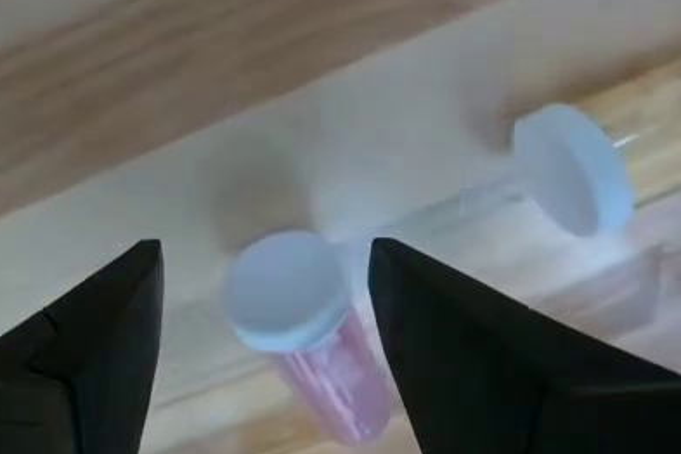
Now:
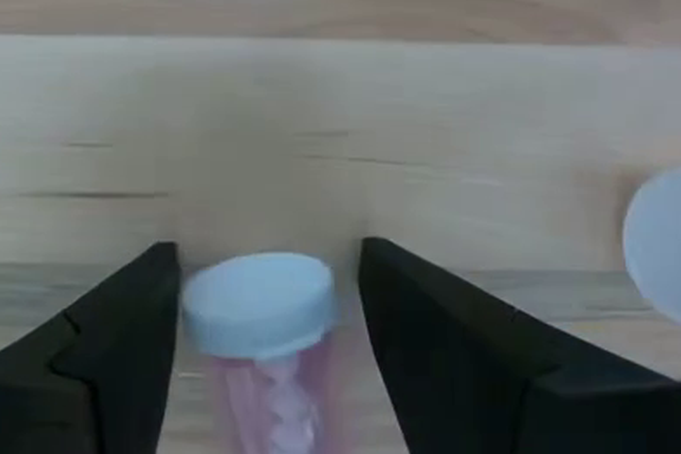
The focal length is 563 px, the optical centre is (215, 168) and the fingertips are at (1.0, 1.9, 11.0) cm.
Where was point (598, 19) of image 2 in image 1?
out of view
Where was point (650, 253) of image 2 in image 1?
[534, 179]
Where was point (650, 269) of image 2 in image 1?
[537, 190]
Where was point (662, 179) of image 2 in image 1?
[528, 123]
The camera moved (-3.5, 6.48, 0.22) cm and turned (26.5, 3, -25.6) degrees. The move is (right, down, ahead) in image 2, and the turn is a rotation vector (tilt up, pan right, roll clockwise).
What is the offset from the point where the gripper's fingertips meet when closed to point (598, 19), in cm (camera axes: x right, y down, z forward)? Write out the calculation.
In image 1: out of view, so can't triangulate
Depth by eye ~ 10.1 cm
Right of the camera = (x - centre x) * depth / focal length = (598 - 215) * 10.1 / 563 = 6.9 cm
Down from the camera = (y - centre y) * depth / focal length = (19 - 168) * 10.1 / 563 = -2.7 cm
Offset = (right, down, depth) - fingertips = (6.9, -2.7, 10.1) - (1.0, 1.9, 11.0) = (5.9, -4.6, -0.9) cm
Is that point where the fingertips would close? no
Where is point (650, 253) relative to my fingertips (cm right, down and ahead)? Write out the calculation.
In image 1: (534, 179)
Lens distortion: small
Without the rotation = (534, 179) rotated by (-26.5, -3, 25.6) degrees = (448, 613)
Disparity in y = 613 - 253 = 360 px
Pixels from centre = 613 - 168 = 445 px
Depth = (focal length * move down - pixels from centre * move ahead) / disparity = (563 * 6.48 - 445 * 0.22) / 360 = (3648.24 - 97.9) / 360 = 3550.34 / 360 = 9.9 cm
Right of the camera = (x - centre x) * depth / focal length = (650 - 215) * 9.9 / 563 = 7.6 cm
Down from the camera = (y - centre y) * depth / focal length = (253 - 168) * 9.9 / 563 = 1.5 cm
Offset = (right, down, depth) - fingertips = (7.6, 1.5, 9.9) - (1.0, 1.9, 11.0) = (6.6, -0.4, -1.1) cm
Is that point where the fingertips would close? no
